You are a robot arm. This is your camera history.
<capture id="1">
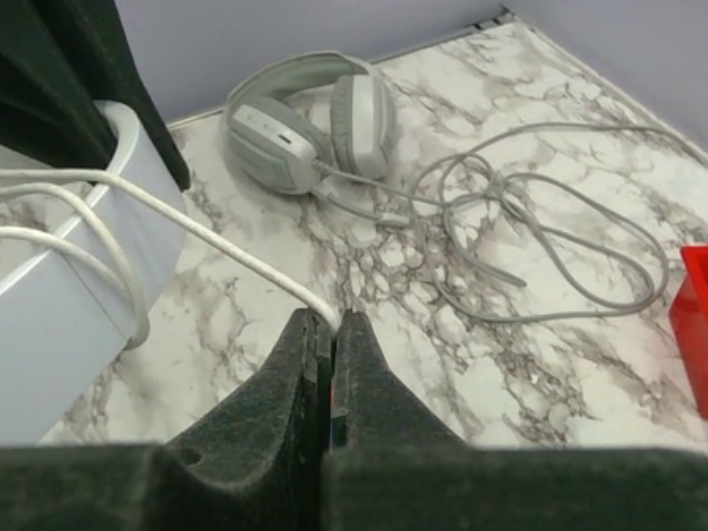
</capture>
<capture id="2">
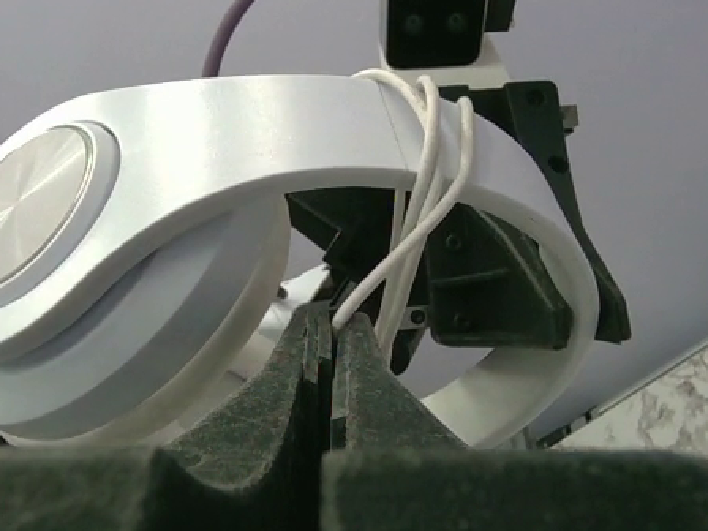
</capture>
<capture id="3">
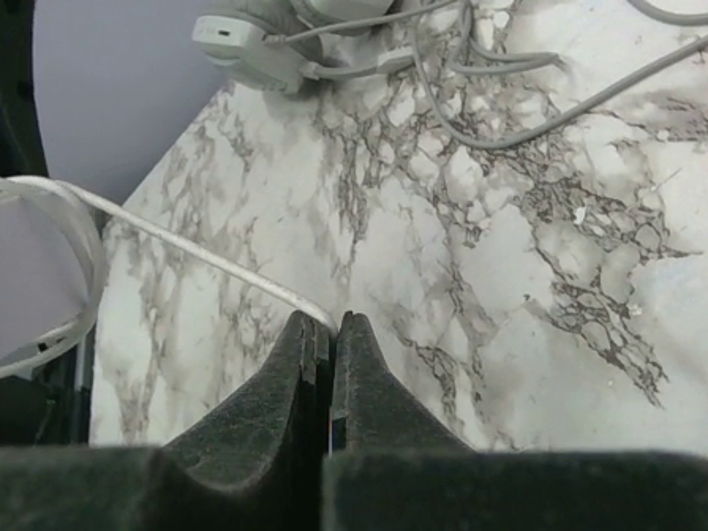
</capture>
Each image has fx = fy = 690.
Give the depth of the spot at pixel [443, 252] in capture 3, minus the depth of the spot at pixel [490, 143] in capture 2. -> 19.2 cm
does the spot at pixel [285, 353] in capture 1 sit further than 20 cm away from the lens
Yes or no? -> no
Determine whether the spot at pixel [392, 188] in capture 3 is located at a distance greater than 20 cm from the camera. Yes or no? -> yes
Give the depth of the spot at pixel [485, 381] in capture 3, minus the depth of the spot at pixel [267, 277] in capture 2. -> 14.5 cm
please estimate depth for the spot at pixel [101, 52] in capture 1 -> about 22.5 cm
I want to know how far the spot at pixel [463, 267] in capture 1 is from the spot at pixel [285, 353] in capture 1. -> about 52.8 cm
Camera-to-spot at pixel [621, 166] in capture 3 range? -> about 29.3 cm
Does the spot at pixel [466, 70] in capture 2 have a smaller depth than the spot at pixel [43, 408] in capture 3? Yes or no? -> yes
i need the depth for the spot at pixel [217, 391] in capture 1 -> about 56.2 cm
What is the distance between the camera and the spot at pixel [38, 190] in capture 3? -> about 15.6 cm
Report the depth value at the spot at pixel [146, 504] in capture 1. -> about 3.4 cm
